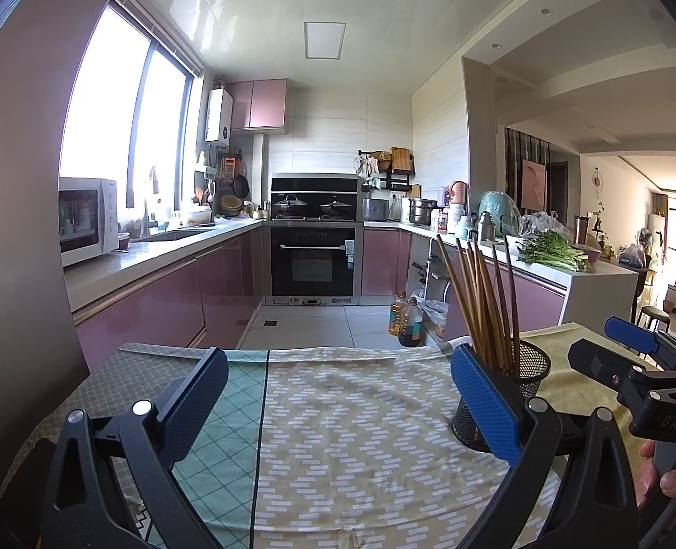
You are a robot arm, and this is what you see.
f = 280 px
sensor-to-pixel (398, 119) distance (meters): 2.70
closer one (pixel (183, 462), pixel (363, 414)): pixel (183, 462)
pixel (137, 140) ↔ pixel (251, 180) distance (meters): 1.47
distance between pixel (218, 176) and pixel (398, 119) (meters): 2.02
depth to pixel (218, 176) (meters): 2.39
